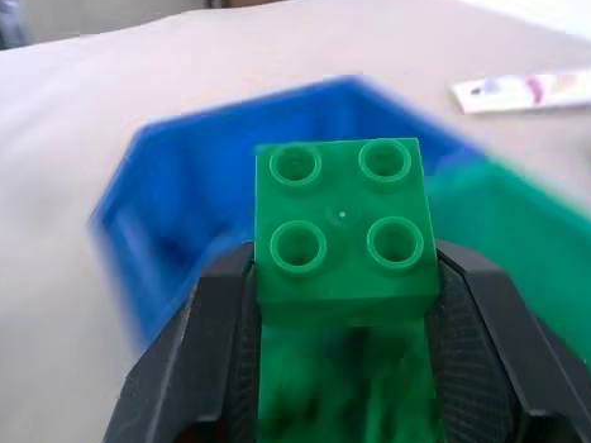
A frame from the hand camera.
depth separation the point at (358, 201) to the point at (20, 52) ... 60 cm
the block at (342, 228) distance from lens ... 9 cm
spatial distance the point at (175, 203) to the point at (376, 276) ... 22 cm
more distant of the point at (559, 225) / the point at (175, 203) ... the point at (175, 203)
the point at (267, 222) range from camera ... 9 cm
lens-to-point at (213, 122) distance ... 28 cm
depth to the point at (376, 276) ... 9 cm
